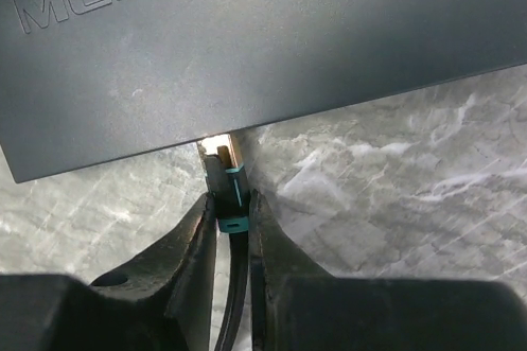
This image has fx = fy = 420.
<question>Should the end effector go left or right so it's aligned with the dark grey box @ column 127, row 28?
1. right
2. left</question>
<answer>2. left</answer>
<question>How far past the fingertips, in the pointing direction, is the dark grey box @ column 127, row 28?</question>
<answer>0.022 m.</answer>
